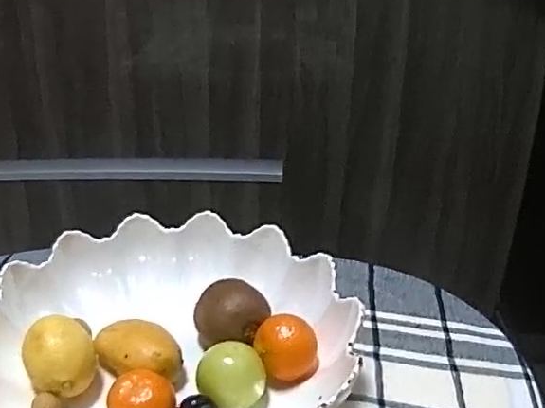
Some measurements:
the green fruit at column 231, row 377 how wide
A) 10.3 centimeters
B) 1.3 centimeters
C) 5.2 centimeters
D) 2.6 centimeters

C

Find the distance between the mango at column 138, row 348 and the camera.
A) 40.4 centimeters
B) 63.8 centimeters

A

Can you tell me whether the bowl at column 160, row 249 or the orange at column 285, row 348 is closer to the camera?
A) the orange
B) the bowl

A

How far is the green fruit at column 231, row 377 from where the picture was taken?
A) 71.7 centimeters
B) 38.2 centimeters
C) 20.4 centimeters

B

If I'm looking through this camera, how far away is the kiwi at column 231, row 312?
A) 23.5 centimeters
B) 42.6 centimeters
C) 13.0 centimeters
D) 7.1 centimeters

B

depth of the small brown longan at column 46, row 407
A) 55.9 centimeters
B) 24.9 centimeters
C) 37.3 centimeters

C

